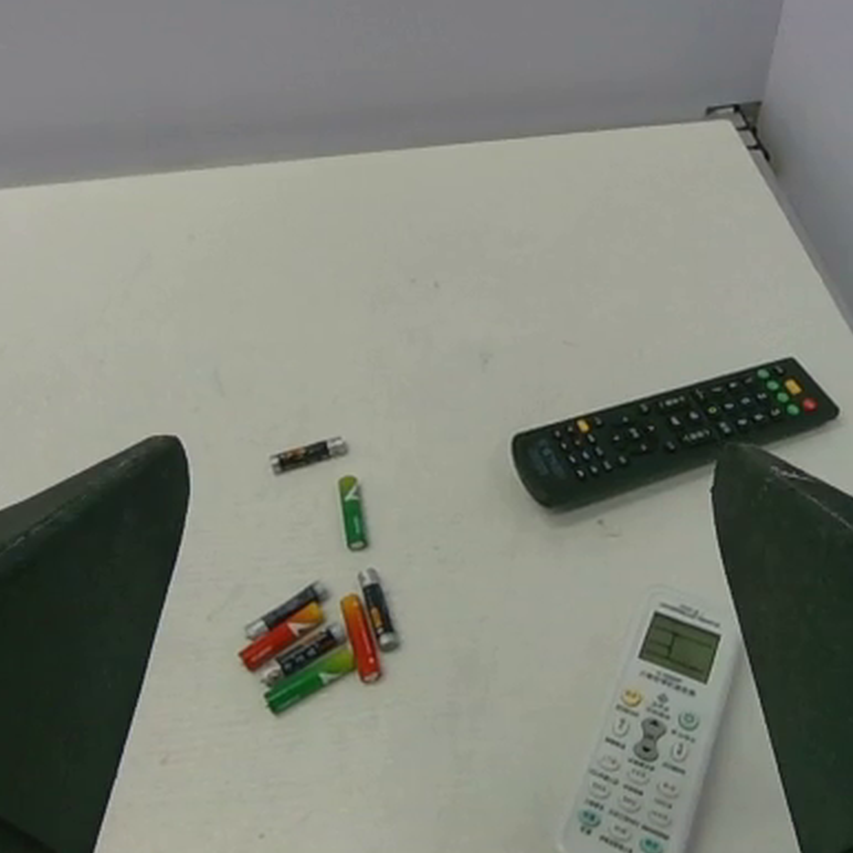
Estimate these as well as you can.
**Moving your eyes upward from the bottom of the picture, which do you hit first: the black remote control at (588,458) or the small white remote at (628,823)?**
The small white remote

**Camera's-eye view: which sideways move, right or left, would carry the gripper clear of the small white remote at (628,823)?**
Left

